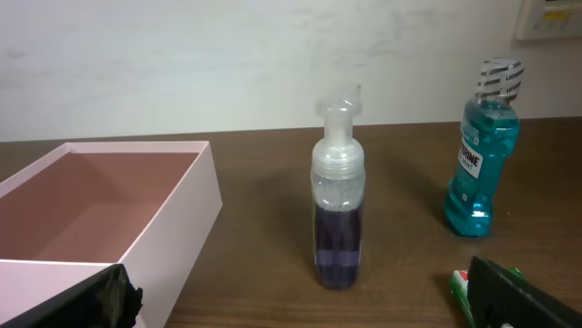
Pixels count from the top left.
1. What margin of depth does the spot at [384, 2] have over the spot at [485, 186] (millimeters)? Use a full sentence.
From the viewpoint, the spot at [384, 2] is farther than the spot at [485, 186] by approximately 202 mm.
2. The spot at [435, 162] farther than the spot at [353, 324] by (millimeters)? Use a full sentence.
With the spot at [353, 324] set to zero depth, the spot at [435, 162] sits at 214 mm.
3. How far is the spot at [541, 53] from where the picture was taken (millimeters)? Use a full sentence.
From where the picture was taken, the spot at [541, 53] is about 540 mm away.
